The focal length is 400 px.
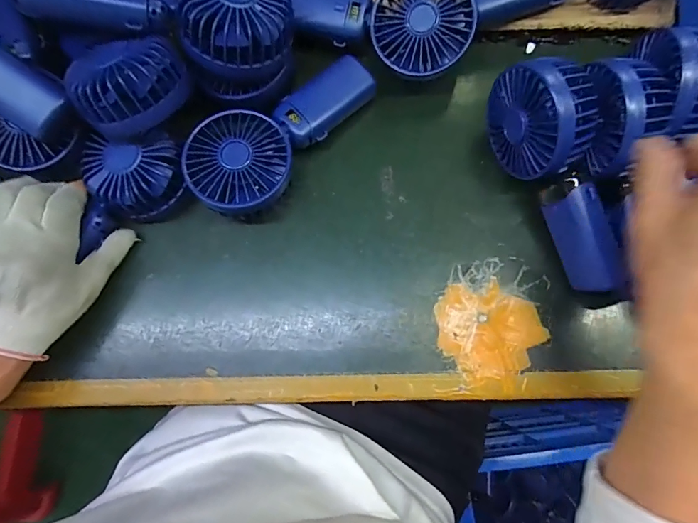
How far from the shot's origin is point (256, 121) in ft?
1.101

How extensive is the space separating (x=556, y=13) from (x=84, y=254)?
0.460 m

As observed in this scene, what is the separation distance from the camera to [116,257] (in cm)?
34.5

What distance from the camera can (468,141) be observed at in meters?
0.374

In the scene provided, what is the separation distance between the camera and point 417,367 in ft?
1.081

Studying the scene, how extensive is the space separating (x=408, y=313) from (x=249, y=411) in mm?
220

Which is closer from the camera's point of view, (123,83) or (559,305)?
(123,83)

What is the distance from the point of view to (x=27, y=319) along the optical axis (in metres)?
0.292

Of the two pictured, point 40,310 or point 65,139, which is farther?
point 65,139

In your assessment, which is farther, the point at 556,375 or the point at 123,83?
the point at 556,375

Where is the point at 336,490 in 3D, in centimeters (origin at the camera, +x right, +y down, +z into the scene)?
(-1.1, 21.0, 37.1)

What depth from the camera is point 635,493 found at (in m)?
0.257

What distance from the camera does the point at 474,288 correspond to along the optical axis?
341 millimetres

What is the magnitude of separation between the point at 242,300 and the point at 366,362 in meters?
0.118

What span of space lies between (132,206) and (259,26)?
0.171 meters

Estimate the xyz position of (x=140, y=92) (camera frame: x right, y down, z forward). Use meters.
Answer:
(-0.151, -0.123, 0.293)

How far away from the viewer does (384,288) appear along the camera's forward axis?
1.125 feet

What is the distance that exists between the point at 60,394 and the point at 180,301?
12.1 cm

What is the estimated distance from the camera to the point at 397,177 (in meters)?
0.365

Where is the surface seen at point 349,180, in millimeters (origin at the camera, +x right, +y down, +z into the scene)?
(0, -73, 365)

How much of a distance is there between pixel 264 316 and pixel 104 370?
14.1cm
